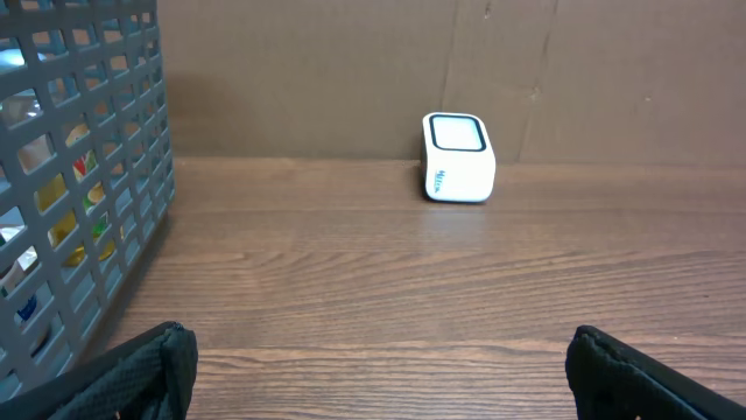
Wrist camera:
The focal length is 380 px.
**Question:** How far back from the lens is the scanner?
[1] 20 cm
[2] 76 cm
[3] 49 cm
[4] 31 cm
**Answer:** 3

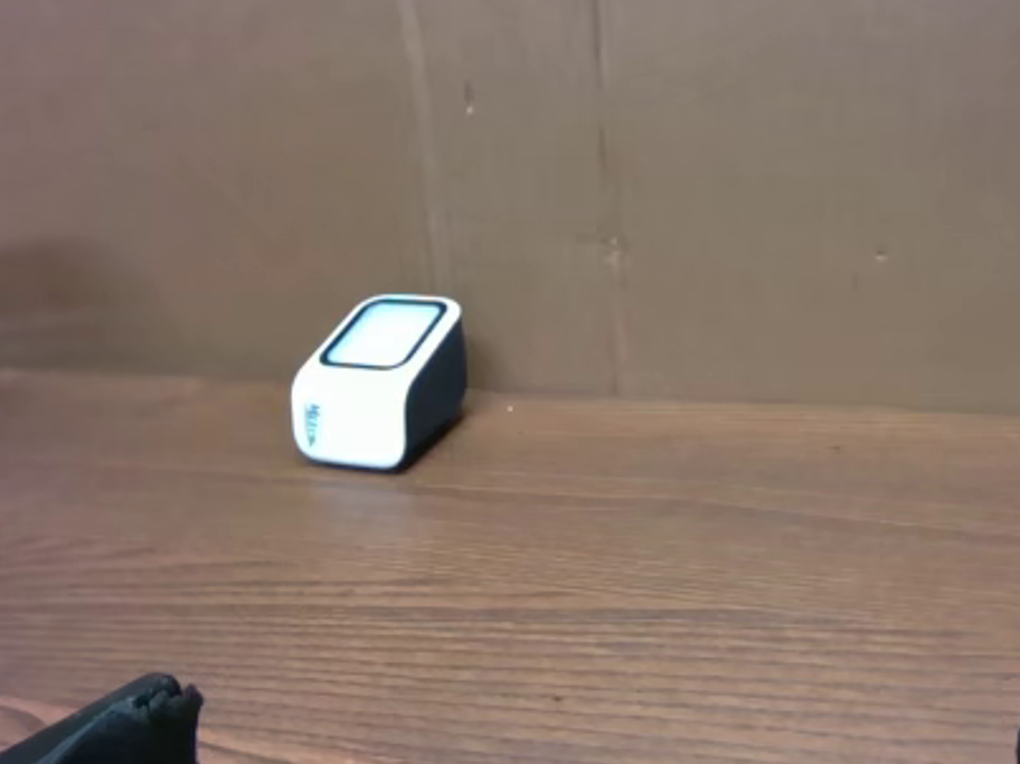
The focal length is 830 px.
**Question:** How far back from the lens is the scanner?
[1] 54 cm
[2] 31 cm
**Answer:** 1

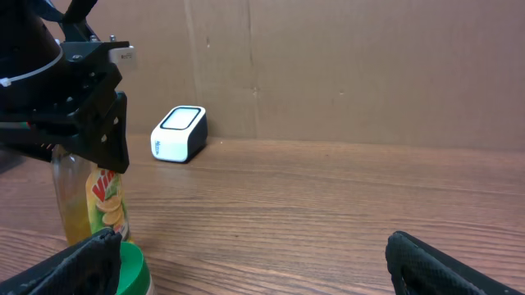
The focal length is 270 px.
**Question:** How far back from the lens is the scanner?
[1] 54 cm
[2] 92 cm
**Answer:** 1

